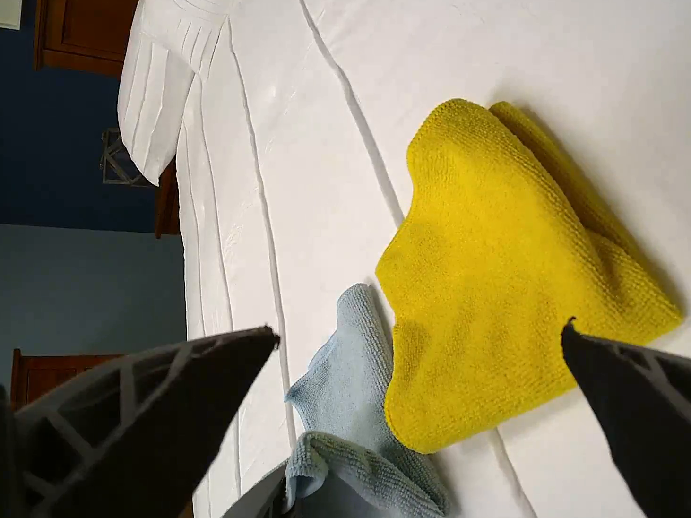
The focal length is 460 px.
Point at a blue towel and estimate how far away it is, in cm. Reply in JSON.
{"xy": [370, 496], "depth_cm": 23.4}
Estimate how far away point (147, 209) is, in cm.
258.2
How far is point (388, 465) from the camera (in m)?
0.243
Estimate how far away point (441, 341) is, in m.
0.223
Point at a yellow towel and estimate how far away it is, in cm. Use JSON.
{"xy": [505, 249], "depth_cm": 20.5}
